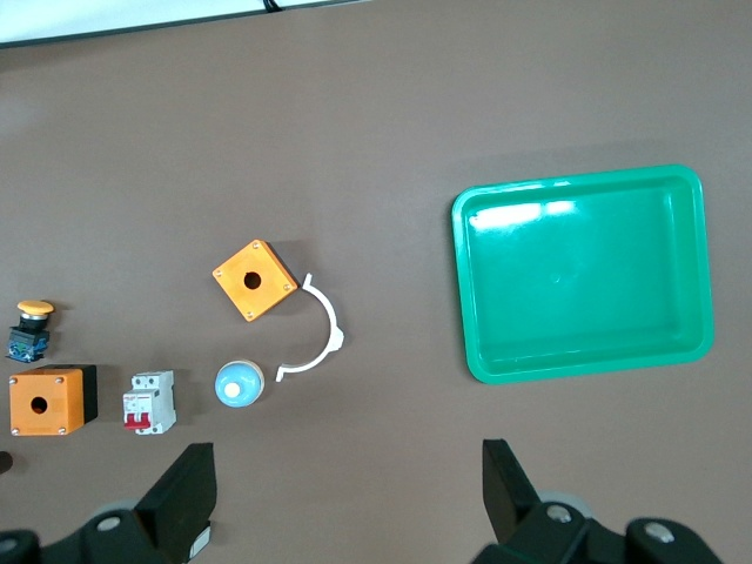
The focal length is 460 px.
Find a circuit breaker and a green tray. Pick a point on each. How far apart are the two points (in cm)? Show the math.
Circuit breaker: at (147, 404), depth ≈ 56.8 cm
Green tray: at (583, 270), depth ≈ 62.5 cm
Difference in the image plane ≈ 59.8 cm
Depth difference = 62.5 - 56.8 = 5.7 cm
Total distance = √(difference in the image plane² + depth difference²) = √(59.8² + 5.7²) = 60.1 cm
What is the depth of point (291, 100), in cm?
61.6
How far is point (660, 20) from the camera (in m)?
0.610
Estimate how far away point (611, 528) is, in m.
0.640
